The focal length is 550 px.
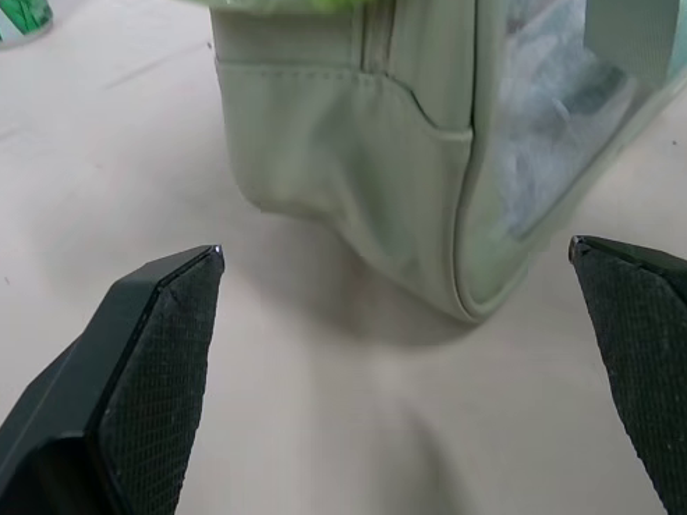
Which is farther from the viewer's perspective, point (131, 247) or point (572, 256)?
point (131, 247)

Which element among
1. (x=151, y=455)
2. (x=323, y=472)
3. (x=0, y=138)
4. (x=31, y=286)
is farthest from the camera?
(x=0, y=138)

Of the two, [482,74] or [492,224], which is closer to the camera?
[482,74]

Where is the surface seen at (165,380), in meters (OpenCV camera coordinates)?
(-0.024, 0.016, 0.075)

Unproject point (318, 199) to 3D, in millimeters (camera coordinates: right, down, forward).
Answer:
(-7, -16, 153)

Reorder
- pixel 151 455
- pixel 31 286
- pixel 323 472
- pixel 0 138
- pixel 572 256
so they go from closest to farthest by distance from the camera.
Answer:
1. pixel 151 455
2. pixel 572 256
3. pixel 323 472
4. pixel 31 286
5. pixel 0 138

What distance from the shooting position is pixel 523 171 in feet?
0.56

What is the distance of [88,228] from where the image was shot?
8.41 inches

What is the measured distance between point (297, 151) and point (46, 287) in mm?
109

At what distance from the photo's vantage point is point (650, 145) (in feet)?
0.79

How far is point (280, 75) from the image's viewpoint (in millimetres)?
137

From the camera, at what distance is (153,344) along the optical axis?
7.2 cm

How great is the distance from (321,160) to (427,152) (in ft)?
0.10

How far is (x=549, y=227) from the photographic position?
19.5 cm

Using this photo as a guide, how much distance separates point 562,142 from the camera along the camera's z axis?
0.597 feet

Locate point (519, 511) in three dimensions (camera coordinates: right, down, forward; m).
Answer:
(0.042, 0.061, 0.135)

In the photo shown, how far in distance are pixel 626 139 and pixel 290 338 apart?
169 millimetres

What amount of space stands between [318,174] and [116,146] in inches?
5.76

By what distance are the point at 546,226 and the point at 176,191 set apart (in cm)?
14.5

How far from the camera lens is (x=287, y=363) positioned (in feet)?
0.56

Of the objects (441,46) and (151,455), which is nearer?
(151,455)

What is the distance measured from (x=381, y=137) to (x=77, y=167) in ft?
0.55

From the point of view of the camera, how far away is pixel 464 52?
109 millimetres
